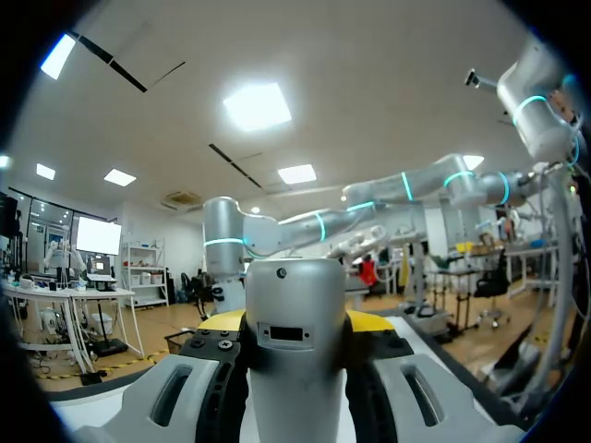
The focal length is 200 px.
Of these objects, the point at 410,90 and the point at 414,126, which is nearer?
the point at 410,90

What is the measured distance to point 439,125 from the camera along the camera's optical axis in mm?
2009

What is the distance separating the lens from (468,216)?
11.410ft

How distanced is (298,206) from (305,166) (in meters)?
1.854

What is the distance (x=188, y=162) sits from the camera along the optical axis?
2.642 metres

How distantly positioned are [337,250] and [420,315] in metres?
1.174

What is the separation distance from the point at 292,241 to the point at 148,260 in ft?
16.378

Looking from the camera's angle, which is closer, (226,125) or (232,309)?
(232,309)

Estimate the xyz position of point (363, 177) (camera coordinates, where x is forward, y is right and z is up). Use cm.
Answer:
(381.6, 130.8, 105.0)

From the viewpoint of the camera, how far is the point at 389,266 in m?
4.518

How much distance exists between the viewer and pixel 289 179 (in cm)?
371.5

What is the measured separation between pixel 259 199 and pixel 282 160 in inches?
68.98

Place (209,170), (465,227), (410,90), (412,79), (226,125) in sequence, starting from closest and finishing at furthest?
(412,79) < (410,90) < (226,125) < (209,170) < (465,227)

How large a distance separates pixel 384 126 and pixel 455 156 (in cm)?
220.8

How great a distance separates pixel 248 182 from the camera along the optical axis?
3.682m

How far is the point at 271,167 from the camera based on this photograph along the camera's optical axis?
3.216 metres

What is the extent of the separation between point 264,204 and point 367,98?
3.591m

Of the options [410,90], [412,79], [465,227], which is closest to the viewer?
[412,79]

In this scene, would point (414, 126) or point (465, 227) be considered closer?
point (414, 126)

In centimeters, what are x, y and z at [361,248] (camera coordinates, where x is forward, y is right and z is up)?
(167.4, 54.4, -18.1)

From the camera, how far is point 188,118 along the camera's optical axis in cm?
174.9

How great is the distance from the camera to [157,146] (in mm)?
2037

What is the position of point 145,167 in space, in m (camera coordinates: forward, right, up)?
(2.415, -2.603, 1.025)
